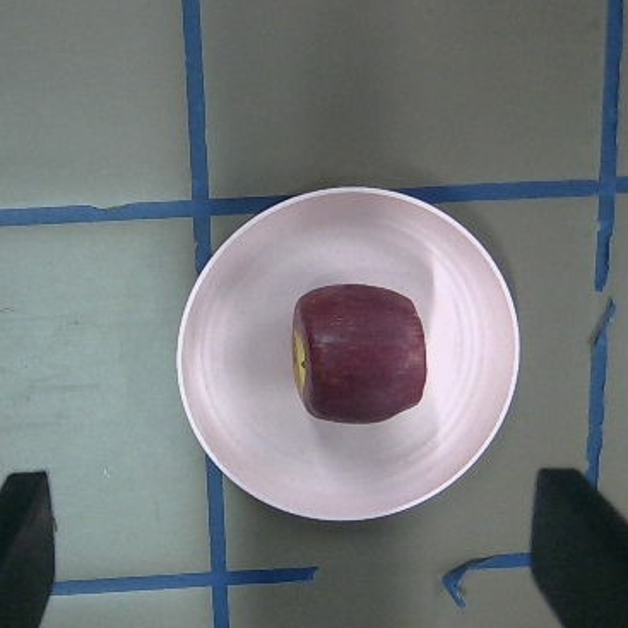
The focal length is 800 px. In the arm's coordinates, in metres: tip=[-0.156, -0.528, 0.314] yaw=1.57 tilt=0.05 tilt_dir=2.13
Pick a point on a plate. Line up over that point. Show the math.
Plate: pixel (315, 469)
Going straight down, the gripper lands at: (241, 270)
Error right in the picture ≈ 0.044 m
Error up in the picture ≈ -0.126 m
Picture right, in the arm's axes = (cos(yaw), sin(yaw)) = (cos(1.57), sin(1.57)) = (0.001, 1.000)
Picture up, in the arm's axes = (-sin(yaw), cos(yaw)) = (-1.000, 0.001)
Move = error right × picture right + error up × picture up = 0.044 × (0.001, 1.000) + (-0.126) × (-1.000, 0.001) = (0.126, 0.044) m
Target = tip + move = (-0.156, -0.528) + (0.126, 0.044) = (-0.030, -0.484) m
Length of the move = √(0.126² + 0.044²) = 0.133 m
Lined up before the move (within 0.02 m)? 0.133 ≥ 0.02, so no
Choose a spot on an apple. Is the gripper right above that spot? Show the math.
Apple: pixel (358, 334)
Going straight down, the gripper lands at: (241, 270)
Error right in the picture ≈ 0.057 m
Error up in the picture ≈ -0.026 m
Picture right, in the arm's axes = (cos(yaw), sin(yaw)) = (cos(1.57), sin(1.57)) = (0.001, 1.000)
Picture up, in the arm's axes = (-sin(yaw), cos(yaw)) = (-1.000, 0.001)
Move = error right × picture right + error up × picture up = 0.057 × (0.001, 1.000) + (-0.026) × (-1.000, 0.001) = (0.026, 0.057) m
Target = tip + move = (-0.156, -0.528) + (0.026, 0.057) = (-0.130, -0.471) m
Length of the move = √(0.026² + 0.057²) = 0.063 m
Lined up (within 0.02 m)? 0.063 ≥ 0.02, so no
